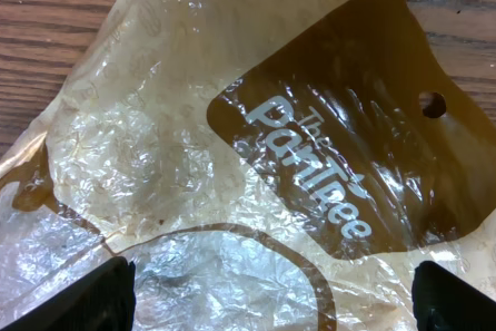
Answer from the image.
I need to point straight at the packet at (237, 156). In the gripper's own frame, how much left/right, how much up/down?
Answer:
Left by 0.5 in, up by 0.9 in
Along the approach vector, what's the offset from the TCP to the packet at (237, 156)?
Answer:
0.9 in
